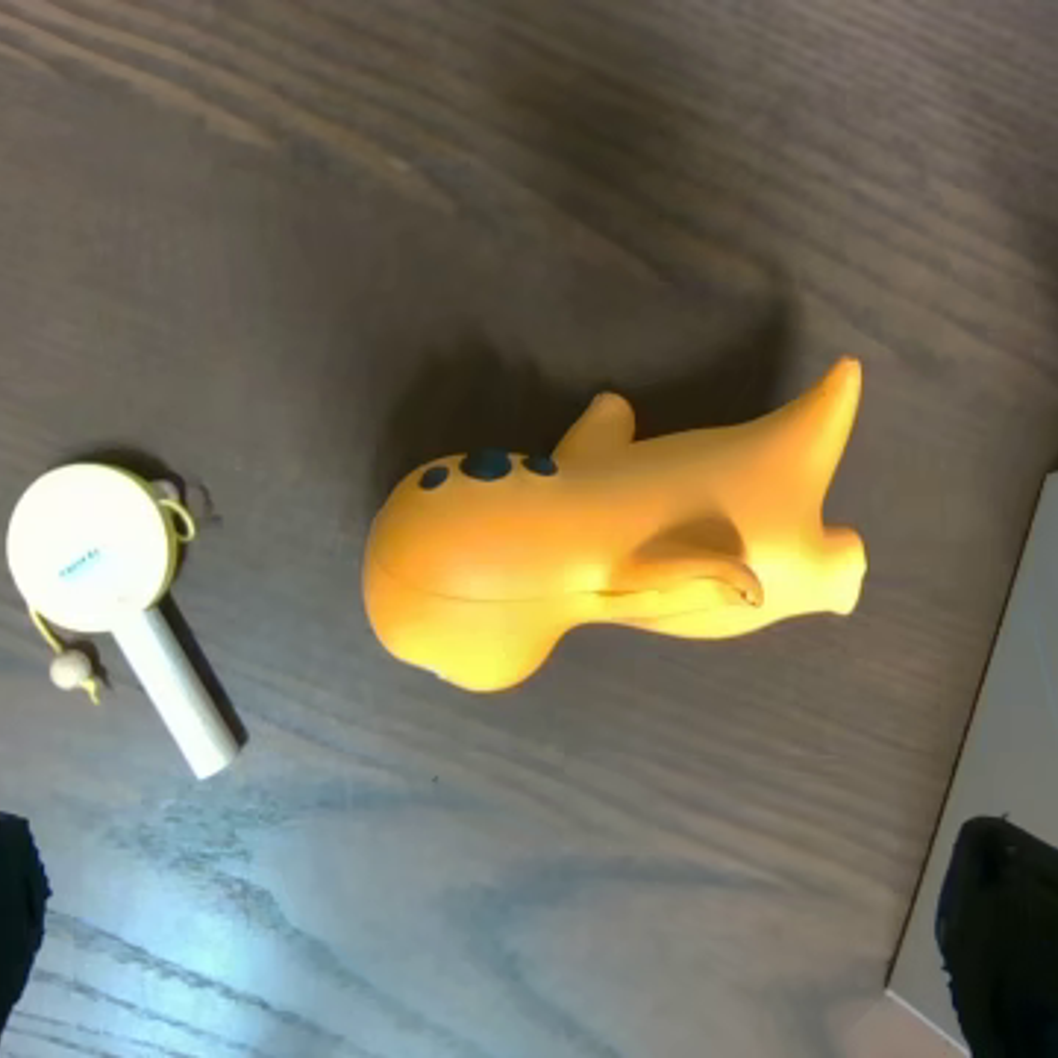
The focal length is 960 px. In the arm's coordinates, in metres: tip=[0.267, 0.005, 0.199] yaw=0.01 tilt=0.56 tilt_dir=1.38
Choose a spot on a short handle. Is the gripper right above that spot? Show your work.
Short handle: at (148, 642)
Spot straight below the gripper: (389, 698)
Error right in the image ≈ -0.073 m
Error up in the image ≈ 0.018 m
Image right, in the arm's axes = (cos(yaw), sin(yaw)) = (cos(0.01), sin(0.01)) = (1.000, 0.010)
Image up, in the arm's axes = (-sin(yaw), cos(yaw)) = (-0.010, 1.000)
Move = error right × image right + error up × image up = -0.073 × (1.000, 0.010) + 0.018 × (-0.010, 1.000) = (-0.073, 0.017) m
New position = tip + move = (0.267, 0.005) + (-0.073, 0.017) = (0.194, 0.022) m
Distance to move = √((-0.073)² + 0.017²) = 0.075 m
Lined up (within 0.02 m)? 0.075 ≥ 0.02, so no
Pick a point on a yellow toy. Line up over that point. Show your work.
Yellow toy: at (656, 533)
Spot straight below the gripper: (389, 698)
Error right in the image ≈ 0.065 m
Error up in the image ≈ 0.048 m
Image right, in the arm's axes = (cos(yaw), sin(yaw)) = (cos(0.01), sin(0.01)) = (1.000, 0.010)
Image up, in the arm's axes = (-sin(yaw), cos(yaw)) = (-0.010, 1.000)
Move = error right × image right + error up × image up = 0.065 × (1.000, 0.010) + 0.048 × (-0.010, 1.000) = (0.065, 0.049) m
New position = tip + move = (0.267, 0.005) + (0.065, 0.049) = (0.332, 0.054) m
Distance to move = √(0.065² + 0.049²) = 0.081 m
Lined up already (within 0.02 m)? 0.081 ≥ 0.02, so no
